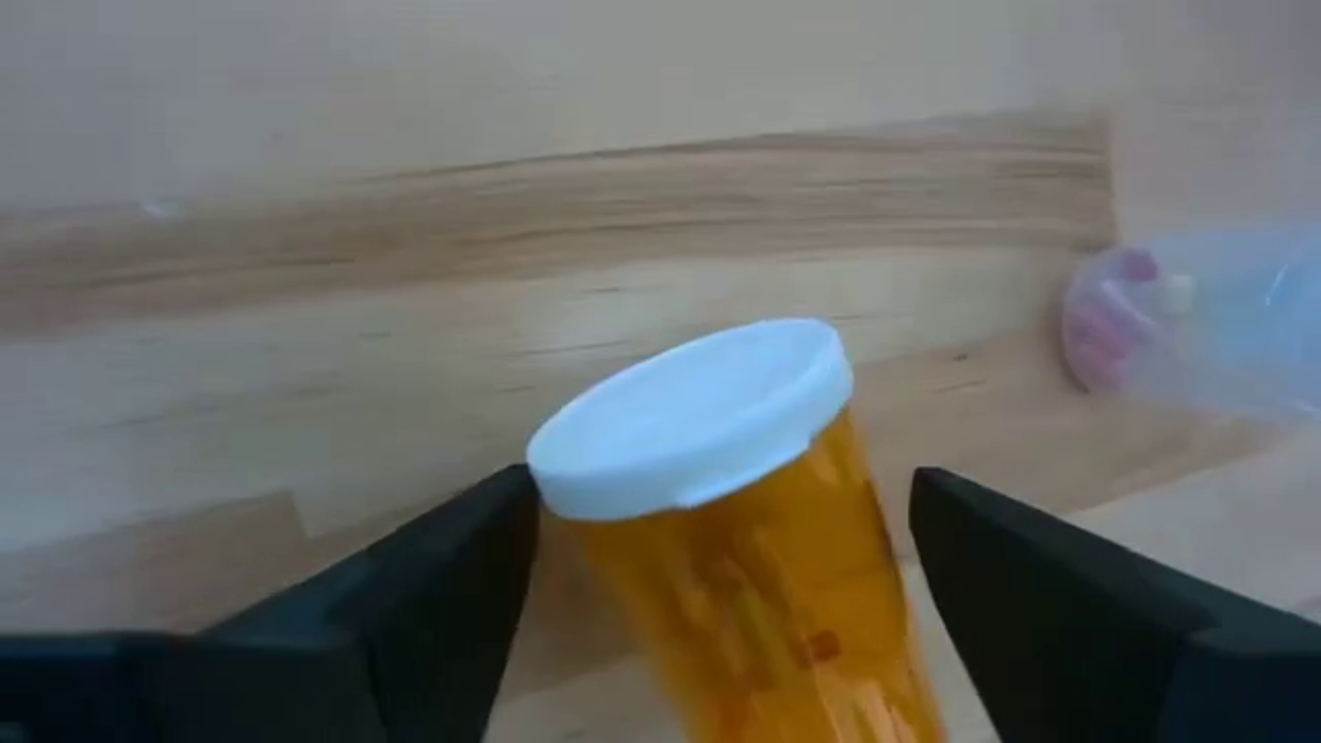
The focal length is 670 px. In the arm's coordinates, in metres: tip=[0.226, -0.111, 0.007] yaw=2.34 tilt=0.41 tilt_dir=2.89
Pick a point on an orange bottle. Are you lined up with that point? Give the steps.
Orange bottle: pixel (733, 506)
Spot straight below the gripper: (728, 494)
Gap right in the image: about -0.011 m
Gap up in the image: about 0.006 m
Image right, in the arm's axes = (cos(yaw), sin(yaw)) = (cos(2.34), sin(2.34)) = (-0.696, 0.718)
Image up, in the arm's axes = (-sin(yaw), cos(yaw)) = (-0.718, -0.696)
Move = gap right * image right + gap up * image up = -0.011 * (-0.696, 0.718) + 0.006 * (-0.718, -0.696) = (0.003, -0.012) m
Goal = tip + move = (0.226, -0.111) + (0.003, -0.012) = (0.229, -0.123) m
Distance to move = sqrt(0.003^2 + (-0.012)^2) = 0.012 m
Lined up (within 0.02 m)? 0.012 < 0.02, so yes
